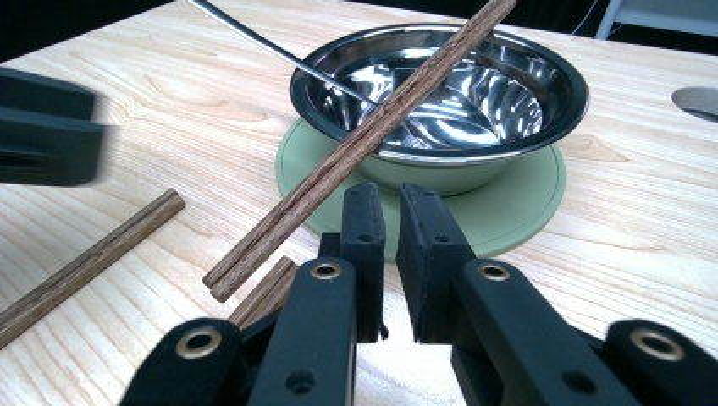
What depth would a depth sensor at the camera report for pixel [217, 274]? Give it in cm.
Estimated at 9.9 cm.
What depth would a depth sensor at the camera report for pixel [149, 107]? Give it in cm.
Estimated at 27.5 cm.
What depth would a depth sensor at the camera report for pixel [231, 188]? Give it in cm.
Estimated at 20.4 cm.
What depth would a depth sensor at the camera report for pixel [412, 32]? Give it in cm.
Estimated at 22.4 cm.
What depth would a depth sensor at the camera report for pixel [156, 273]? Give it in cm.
Estimated at 16.6 cm.
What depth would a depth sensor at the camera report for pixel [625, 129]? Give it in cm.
Estimated at 22.8 cm.
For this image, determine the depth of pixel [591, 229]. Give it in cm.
Maybe 17.3 cm.
